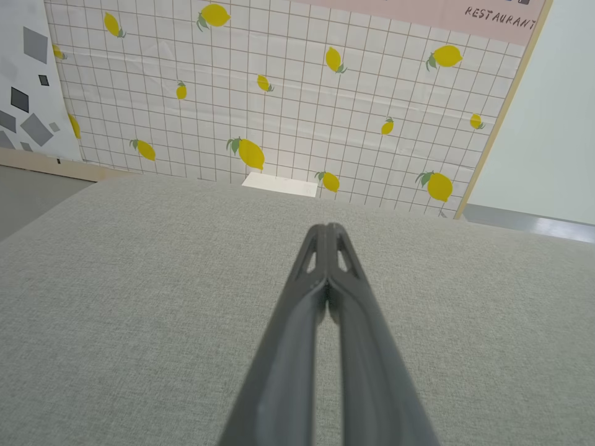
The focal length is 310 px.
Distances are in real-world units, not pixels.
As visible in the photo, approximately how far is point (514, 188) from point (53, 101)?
1.546m

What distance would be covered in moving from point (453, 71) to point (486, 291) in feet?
2.148

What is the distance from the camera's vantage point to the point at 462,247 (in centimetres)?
35.8

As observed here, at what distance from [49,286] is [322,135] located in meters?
0.726

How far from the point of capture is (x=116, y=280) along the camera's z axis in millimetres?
267

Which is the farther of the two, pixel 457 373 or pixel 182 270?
pixel 182 270

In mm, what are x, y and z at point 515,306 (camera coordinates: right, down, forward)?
(209, 81, 276)

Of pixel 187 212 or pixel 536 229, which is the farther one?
pixel 536 229

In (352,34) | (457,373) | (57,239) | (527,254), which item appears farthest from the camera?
(352,34)

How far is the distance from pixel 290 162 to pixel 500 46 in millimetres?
615

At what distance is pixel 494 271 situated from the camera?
32.1 centimetres

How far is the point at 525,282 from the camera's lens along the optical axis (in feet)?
1.018

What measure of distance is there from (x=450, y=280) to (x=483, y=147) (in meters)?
0.681

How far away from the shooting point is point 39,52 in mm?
831

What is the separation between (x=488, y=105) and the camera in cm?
74.5

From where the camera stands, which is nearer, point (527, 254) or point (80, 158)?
point (527, 254)

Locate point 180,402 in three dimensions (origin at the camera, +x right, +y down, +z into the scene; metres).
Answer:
(-0.072, 0.110, 0.191)

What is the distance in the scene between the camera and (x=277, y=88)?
2.631 feet

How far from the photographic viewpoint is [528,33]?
2.134ft

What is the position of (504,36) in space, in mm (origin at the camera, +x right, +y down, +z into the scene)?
(495, -447, 663)

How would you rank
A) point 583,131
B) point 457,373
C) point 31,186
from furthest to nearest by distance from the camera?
point 31,186
point 583,131
point 457,373

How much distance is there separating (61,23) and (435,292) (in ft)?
3.566

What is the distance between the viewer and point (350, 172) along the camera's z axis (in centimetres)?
90.3
